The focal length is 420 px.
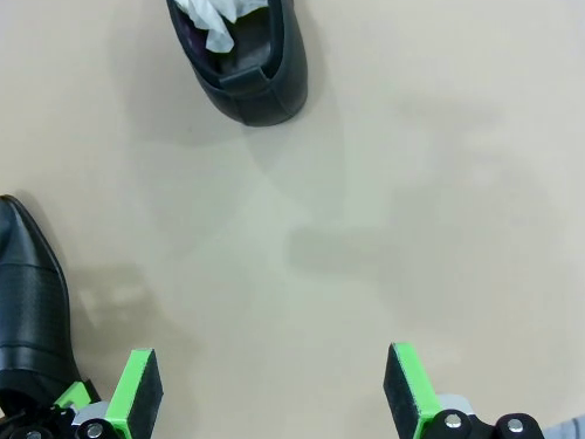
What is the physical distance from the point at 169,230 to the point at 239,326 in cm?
9.9

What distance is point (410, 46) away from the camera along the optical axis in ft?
0.991

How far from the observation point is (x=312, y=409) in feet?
1.135

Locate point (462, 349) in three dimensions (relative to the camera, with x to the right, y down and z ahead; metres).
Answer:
(0.144, 0.107, 0.324)

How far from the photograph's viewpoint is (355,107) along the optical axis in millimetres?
313

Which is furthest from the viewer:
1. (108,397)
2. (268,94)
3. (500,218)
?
(108,397)

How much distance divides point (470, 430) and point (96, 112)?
360mm

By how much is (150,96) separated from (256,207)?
0.426 feet

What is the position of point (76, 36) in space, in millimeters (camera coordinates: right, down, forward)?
(-196, -171, 331)

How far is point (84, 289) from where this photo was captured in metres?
0.359

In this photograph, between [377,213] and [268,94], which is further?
[377,213]

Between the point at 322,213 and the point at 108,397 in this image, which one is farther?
the point at 108,397

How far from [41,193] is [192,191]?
6.21 inches

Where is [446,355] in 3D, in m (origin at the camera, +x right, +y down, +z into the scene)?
(0.130, 0.112, 0.327)

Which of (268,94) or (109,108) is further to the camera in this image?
(109,108)

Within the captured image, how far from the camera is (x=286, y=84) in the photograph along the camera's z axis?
0.806 ft

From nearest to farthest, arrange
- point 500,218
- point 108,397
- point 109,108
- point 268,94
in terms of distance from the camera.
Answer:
point 268,94 → point 500,218 → point 109,108 → point 108,397

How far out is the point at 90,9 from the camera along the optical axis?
0.326m

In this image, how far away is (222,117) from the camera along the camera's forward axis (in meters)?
0.326

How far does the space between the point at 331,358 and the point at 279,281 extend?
3.11 inches

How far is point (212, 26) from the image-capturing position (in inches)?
10.46

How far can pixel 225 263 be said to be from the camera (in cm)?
33.9

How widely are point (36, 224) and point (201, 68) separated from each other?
0.806ft
